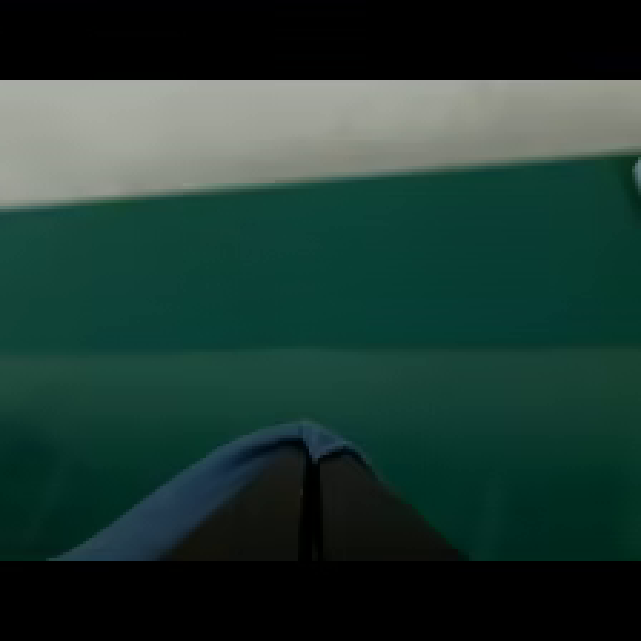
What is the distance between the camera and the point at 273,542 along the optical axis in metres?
0.110

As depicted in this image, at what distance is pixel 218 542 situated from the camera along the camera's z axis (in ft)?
0.358

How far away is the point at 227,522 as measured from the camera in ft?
0.383

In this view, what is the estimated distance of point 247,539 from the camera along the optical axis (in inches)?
4.35

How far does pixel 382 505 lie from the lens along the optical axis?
0.125 meters

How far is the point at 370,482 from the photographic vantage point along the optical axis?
0.446 ft
